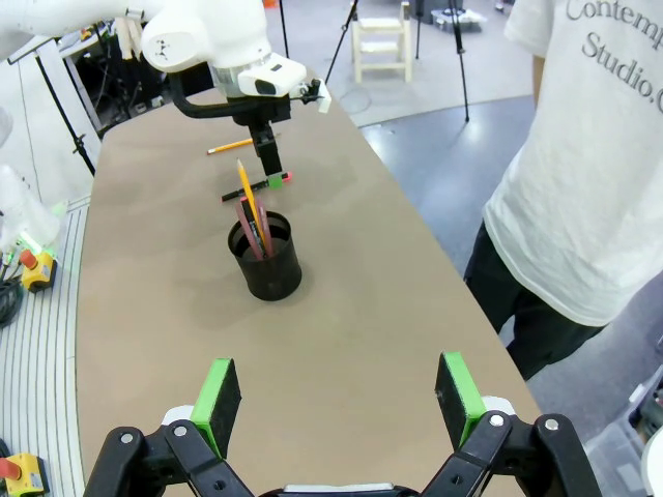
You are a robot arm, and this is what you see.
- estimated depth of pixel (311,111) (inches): 31.8
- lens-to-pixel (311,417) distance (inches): 16.8
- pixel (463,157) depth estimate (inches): 82.9
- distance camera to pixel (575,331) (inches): 23.5
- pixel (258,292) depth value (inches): 20.2
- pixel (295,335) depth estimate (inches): 19.4
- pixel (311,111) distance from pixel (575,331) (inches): 28.4
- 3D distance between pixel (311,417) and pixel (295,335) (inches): 4.5
